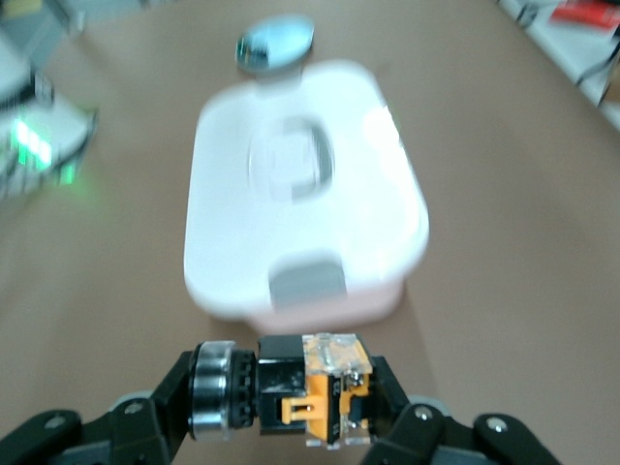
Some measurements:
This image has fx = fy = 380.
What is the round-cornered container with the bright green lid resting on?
The lid is white, not green; it's on a brown surface.
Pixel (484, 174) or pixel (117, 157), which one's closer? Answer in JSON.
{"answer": "pixel (484, 174)"}
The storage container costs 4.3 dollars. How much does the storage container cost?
4.3 dollars
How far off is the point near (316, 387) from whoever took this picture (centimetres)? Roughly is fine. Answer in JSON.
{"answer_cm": 13}
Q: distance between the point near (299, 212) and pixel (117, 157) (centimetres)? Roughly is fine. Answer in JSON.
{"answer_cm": 56}
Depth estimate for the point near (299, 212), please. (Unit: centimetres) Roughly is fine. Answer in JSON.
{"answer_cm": 38}
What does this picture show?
A blurry close view of a white lidded container with grey parts on a brown surface, with black gripper parts holding a small orange, black and clear component in front.
